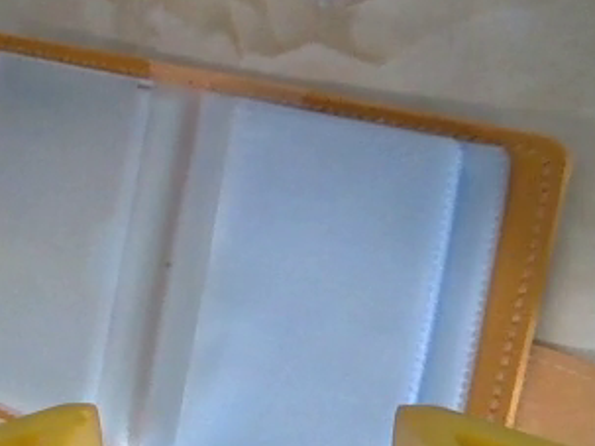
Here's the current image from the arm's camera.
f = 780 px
Guess how far the surface at (165, 415) is from the lens. Roughly is fine. -> ~19 cm.
I'm trying to figure out if the surface at (8, 234) or the surface at (415, 59) is closer to the camera. Which? -> The surface at (415, 59).
what's the real distance the surface at (415, 59) to the surface at (539, 319)
Roughly is fine. -> ~6 cm.
Distance of the surface at (191, 281) from the lens? Roughly is fine. -> ~18 cm.
Please determine how far apart the surface at (8, 234) and the surface at (165, 415) are. Roughly is fine. -> ~7 cm.
